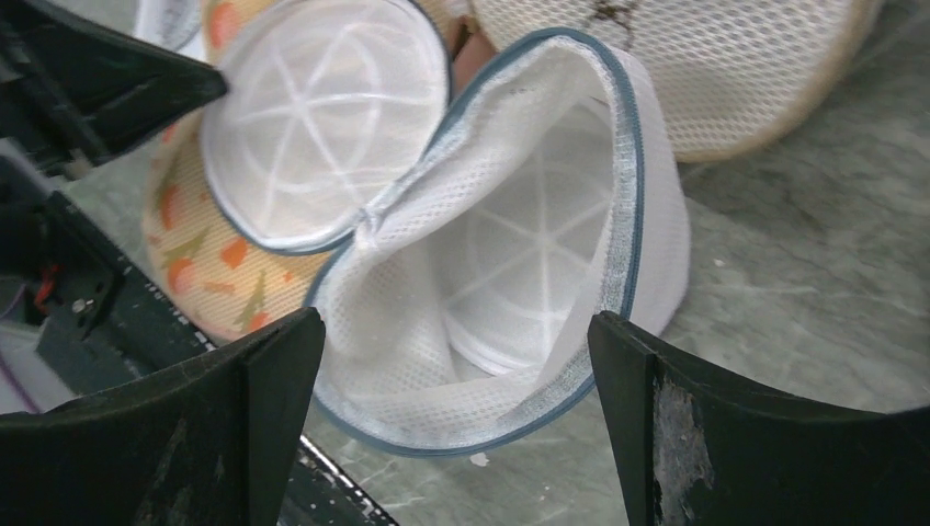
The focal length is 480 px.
The separation between the fingertips and the bag at (x=515, y=252) measures 13.8cm.
